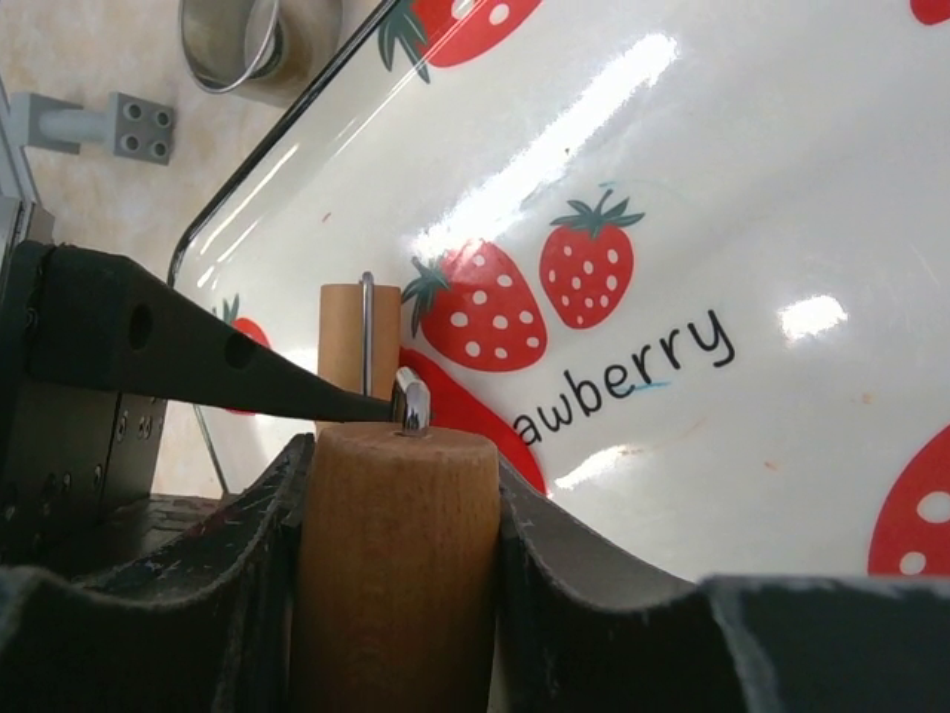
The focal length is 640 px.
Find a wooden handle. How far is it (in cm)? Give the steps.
Pixel: (400, 526)
Endpoints: (298, 565), (492, 575)
Apparent span = √((492 − 298)² + (575 − 565)²) = 194 px
Actual span ≈ 3.0 cm
Distance = focal length × actual span ÷ apparent span = 640 × 3.0 ÷ 194 = 9.9 cm
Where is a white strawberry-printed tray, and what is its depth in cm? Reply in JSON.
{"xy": [689, 204], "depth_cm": 19.1}
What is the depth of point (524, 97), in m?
0.221
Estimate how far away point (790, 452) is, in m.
0.178
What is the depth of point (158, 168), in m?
0.362
